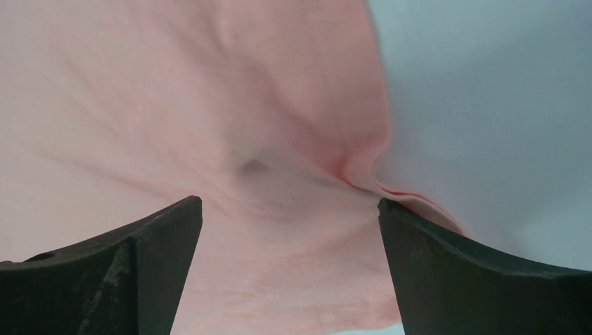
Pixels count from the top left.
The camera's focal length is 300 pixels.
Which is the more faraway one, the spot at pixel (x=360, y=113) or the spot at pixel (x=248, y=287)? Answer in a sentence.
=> Of the spot at pixel (x=360, y=113) and the spot at pixel (x=248, y=287), the more distant from the viewpoint is the spot at pixel (x=248, y=287).
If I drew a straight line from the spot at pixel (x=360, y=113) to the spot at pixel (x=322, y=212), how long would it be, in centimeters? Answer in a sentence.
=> The distance separating the spot at pixel (x=360, y=113) and the spot at pixel (x=322, y=212) is roughly 5.8 centimeters.
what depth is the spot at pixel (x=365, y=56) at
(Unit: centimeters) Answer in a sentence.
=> The estimated depth of the spot at pixel (x=365, y=56) from the camera is 13.3 centimeters.
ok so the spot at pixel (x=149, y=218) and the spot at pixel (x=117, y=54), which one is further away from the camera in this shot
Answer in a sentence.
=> Seen from the camera, of the spot at pixel (x=149, y=218) and the spot at pixel (x=117, y=54) the further one is the spot at pixel (x=117, y=54).
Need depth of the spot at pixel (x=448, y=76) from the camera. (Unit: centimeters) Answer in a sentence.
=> The camera sees the spot at pixel (x=448, y=76) at a depth of 12.7 centimeters.
